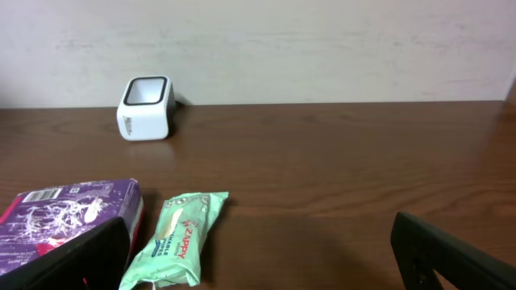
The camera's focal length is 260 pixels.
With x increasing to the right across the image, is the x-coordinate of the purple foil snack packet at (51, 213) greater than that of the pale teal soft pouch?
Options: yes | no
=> no
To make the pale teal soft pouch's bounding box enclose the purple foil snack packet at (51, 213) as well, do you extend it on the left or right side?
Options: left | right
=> left
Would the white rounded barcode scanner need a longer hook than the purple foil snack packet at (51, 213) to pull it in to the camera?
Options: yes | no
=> yes
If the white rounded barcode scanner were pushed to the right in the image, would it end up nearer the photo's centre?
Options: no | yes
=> yes
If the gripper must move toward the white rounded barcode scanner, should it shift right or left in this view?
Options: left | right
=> left
